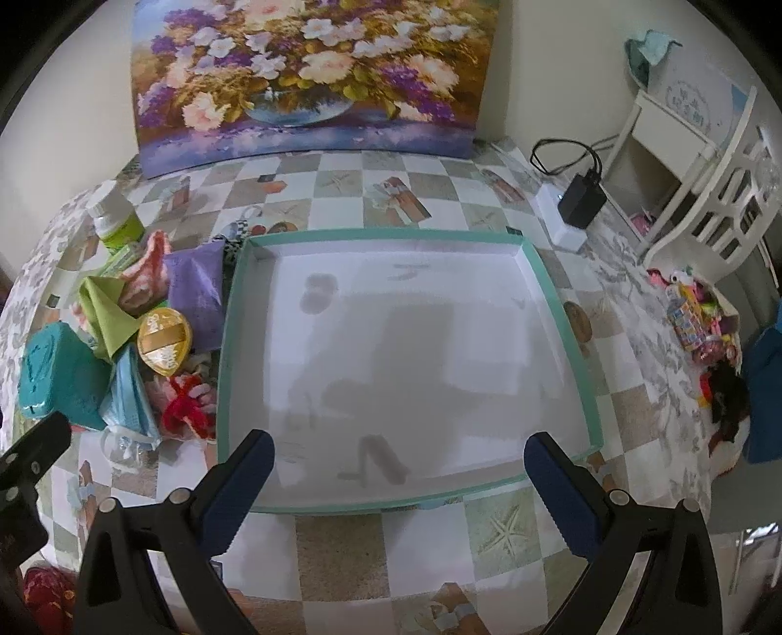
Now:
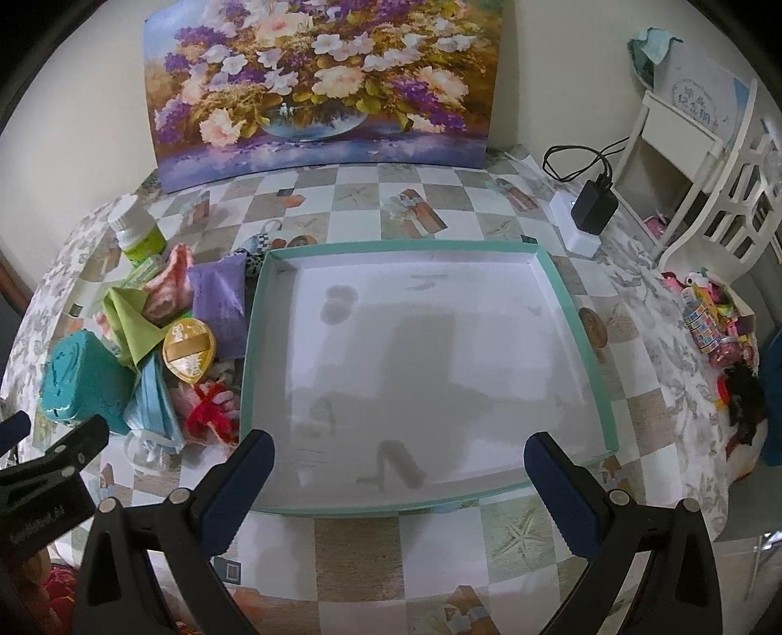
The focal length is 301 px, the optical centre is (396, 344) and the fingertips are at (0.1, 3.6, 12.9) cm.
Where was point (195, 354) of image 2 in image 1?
[170, 346]
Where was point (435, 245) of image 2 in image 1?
[419, 235]
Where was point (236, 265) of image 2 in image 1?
[214, 253]
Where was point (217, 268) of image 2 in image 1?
[194, 255]
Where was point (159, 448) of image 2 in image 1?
[135, 445]
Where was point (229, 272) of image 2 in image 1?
[207, 259]
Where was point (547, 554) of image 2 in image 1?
[532, 550]
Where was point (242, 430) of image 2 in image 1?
[218, 425]
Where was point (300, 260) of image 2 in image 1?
[279, 247]
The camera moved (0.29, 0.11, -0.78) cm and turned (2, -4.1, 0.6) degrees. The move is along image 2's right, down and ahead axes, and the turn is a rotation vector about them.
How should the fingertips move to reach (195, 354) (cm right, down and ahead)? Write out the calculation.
In image 1: (170, 346)
Lens distortion: too large to triangulate
Estimated depth: about 19.8 cm
Right of the camera: about -15.8 cm
Down from the camera: about 0.8 cm
Offset = (right, down, depth) - fingertips = (-15.8, 0.8, 19.8) - (0.1, 3.6, 12.9) = (-15.9, -2.8, 6.9) cm
Between the fingers? no
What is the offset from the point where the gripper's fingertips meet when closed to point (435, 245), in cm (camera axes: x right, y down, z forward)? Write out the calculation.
In image 1: (419, 235)
Lens distortion: small
Corrected for the turn = (419, 235) rotated by (-2, 4.1, -0.6) degrees = (439, 246)
Parallax in x = 439 - 435 = 4 px, too small to triangulate
Estimated depth: about 29.3 cm
Right of the camera: about 4.0 cm
Down from the camera: about -10.0 cm
Offset = (right, down, depth) - fingertips = (4.0, -10.0, 29.3) - (0.1, 3.6, 12.9) = (3.9, -13.6, 16.4) cm
Between the fingers? no
